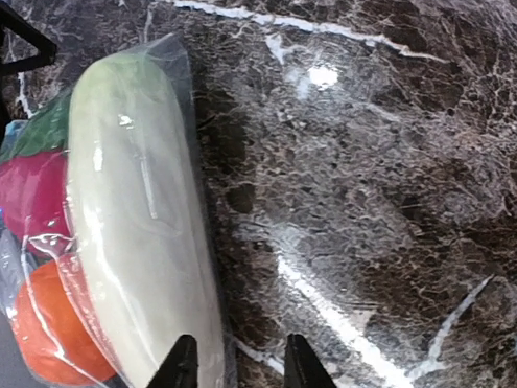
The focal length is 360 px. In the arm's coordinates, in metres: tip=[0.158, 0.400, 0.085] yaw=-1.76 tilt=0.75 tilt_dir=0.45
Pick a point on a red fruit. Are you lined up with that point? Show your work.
Red fruit: at (28, 186)
Where the gripper would land, going straight down: (319, 298)
Offset right in the image ≈ -0.139 m
Offset up in the image ≈ 0.053 m
Image right, in the arm's axes = (cos(yaw), sin(yaw)) = (cos(-1.76), sin(-1.76)) = (-0.188, -0.982)
Image up, in the arm's axes = (-sin(yaw), cos(yaw)) = (0.982, -0.188)
Move = offset right * image right + offset up * image up = -0.139 * (-0.188, -0.982) + 0.053 * (0.982, -0.188) = (0.078, 0.127) m
Goal = tip + move = (0.158, 0.400) + (0.078, 0.127) = (0.236, 0.527) m
Length of the move = sqrt(0.078^2 + 0.127^2) = 0.149 m
Lined up (within 0.02 m)? 0.149 >= 0.02, so no
